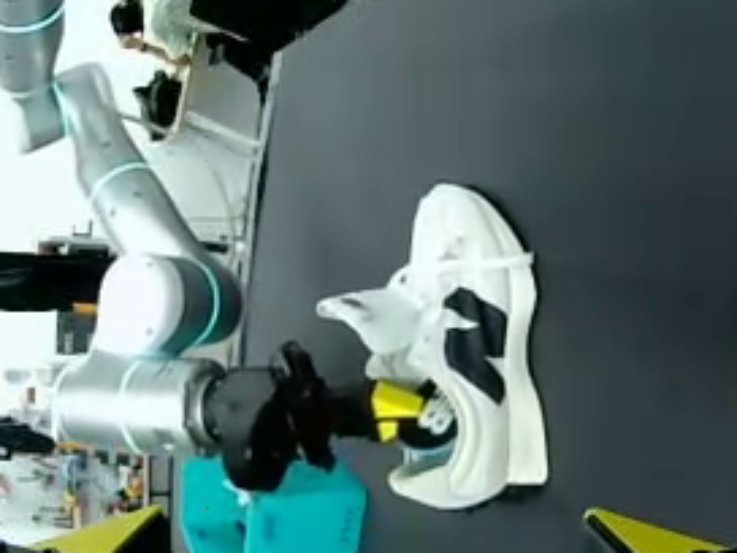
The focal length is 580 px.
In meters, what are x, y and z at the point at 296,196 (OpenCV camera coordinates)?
(-0.126, -0.140, 0.993)

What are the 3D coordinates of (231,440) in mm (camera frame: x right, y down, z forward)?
(-109, 129, 431)

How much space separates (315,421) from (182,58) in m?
2.604

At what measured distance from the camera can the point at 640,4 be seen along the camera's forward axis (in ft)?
1.253

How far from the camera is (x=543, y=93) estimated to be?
478 mm

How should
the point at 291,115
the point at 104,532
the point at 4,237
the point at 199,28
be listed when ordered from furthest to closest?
1. the point at 4,237
2. the point at 199,28
3. the point at 291,115
4. the point at 104,532

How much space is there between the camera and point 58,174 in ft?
9.682

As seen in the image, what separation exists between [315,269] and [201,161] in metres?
2.717

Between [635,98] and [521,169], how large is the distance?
0.443 feet

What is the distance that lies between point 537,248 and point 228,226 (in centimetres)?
318.5

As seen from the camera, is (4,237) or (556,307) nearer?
(556,307)

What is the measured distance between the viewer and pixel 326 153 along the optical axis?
0.897 meters

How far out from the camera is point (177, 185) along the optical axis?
329.2 cm

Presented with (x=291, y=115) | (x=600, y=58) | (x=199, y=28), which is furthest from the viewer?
(x=199, y=28)

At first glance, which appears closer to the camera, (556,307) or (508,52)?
(556,307)

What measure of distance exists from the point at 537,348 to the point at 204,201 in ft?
10.453

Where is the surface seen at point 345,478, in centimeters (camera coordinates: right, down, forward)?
(-3.0, 26.1, 71.0)

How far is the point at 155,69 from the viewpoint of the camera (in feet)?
10.142

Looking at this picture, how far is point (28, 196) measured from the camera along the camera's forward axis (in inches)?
113.91

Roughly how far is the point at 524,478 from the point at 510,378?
0.085 metres

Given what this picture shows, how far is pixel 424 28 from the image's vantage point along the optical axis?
0.666 metres

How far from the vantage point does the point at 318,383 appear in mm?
483

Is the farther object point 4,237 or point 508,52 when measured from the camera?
point 4,237
